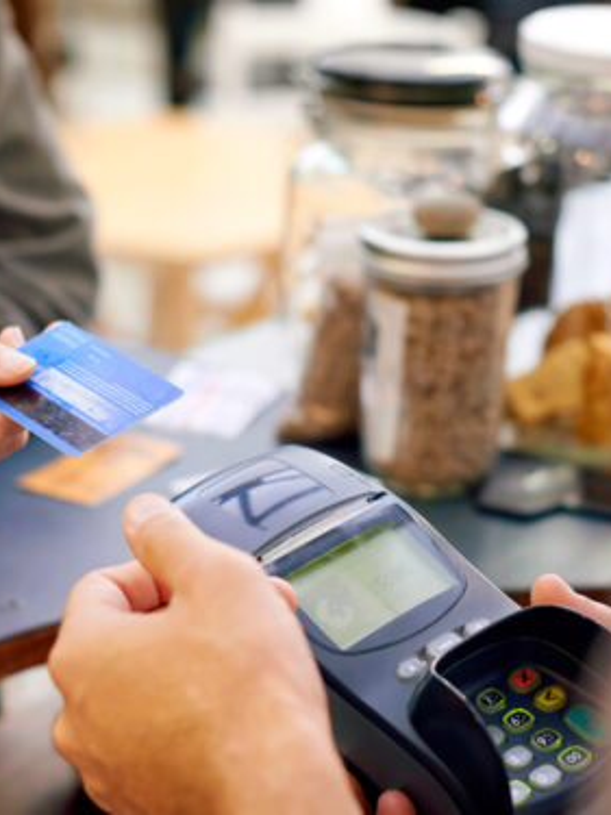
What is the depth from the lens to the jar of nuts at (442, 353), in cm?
110.6
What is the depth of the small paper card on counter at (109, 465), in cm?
116.9
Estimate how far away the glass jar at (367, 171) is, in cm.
125.9
